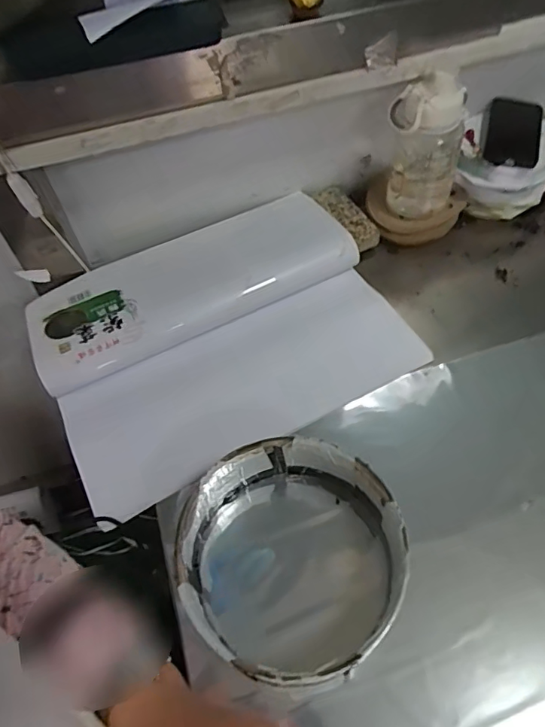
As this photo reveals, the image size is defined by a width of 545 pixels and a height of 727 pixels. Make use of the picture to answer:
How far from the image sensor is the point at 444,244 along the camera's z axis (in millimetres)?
771

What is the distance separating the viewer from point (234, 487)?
21.87 inches

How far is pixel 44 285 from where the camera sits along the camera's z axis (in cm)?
72.8

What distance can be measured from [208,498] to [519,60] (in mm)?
713

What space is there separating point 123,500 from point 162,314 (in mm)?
240

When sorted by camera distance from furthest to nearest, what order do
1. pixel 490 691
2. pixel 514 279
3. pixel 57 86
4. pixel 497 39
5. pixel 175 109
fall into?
pixel 514 279, pixel 497 39, pixel 175 109, pixel 57 86, pixel 490 691

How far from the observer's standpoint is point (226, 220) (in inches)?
30.60

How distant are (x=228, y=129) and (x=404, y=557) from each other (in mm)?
528

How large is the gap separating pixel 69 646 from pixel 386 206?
70.2cm

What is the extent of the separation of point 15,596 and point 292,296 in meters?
0.485

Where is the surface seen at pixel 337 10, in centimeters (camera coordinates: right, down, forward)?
(7.3, -39.9, 57.6)

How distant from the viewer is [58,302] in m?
0.693

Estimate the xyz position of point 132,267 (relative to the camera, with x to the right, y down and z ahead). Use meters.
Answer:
(-0.198, -0.136, 0.721)

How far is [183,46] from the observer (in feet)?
1.762

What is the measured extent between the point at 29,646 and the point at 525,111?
95.4 cm

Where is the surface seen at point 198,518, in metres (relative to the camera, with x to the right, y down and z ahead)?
(-0.074, 0.154, 0.511)

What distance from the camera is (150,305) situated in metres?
0.674

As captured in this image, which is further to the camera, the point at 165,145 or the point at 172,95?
the point at 165,145

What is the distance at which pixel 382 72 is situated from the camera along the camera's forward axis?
635mm

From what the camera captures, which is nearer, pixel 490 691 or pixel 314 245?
pixel 490 691

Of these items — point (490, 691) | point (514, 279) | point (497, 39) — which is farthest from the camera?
point (514, 279)

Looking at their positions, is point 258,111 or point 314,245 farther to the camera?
point 314,245

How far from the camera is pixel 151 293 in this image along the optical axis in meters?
0.687
